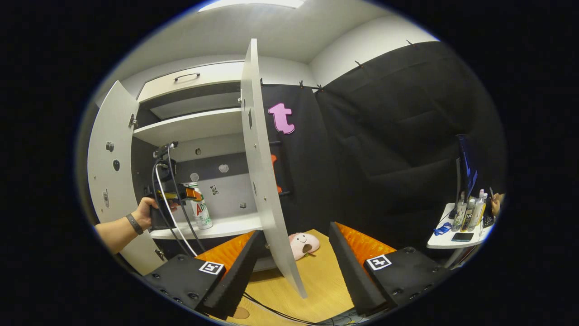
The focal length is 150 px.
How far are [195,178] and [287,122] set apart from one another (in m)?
0.819

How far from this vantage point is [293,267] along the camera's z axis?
0.224 meters

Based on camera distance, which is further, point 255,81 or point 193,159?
point 193,159

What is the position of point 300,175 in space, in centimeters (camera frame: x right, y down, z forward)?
(7.8, 8.0, 109.3)

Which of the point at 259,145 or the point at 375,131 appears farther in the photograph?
the point at 375,131

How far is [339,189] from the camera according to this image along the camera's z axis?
1.225 meters

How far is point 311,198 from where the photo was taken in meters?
1.117

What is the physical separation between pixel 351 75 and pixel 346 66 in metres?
0.898

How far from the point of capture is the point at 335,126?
116.9 cm

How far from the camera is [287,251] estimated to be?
0.219 metres

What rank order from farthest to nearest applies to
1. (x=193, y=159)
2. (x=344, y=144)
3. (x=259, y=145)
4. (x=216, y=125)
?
(x=344, y=144), (x=193, y=159), (x=216, y=125), (x=259, y=145)

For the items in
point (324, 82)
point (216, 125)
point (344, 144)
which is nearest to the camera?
point (216, 125)

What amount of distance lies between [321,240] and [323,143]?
3.118 ft

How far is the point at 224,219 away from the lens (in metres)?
0.647

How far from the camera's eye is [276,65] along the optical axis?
1.864m

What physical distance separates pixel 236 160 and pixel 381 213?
3.671ft

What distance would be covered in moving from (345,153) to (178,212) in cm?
129.6

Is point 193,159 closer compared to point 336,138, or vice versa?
point 193,159

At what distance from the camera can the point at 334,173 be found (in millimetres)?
1210

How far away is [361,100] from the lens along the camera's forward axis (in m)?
0.925

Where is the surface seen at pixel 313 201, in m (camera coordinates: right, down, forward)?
(0.188, 0.320, 1.121)

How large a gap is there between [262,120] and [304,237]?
0.918m

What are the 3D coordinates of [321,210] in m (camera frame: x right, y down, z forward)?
(0.259, 0.418, 1.139)
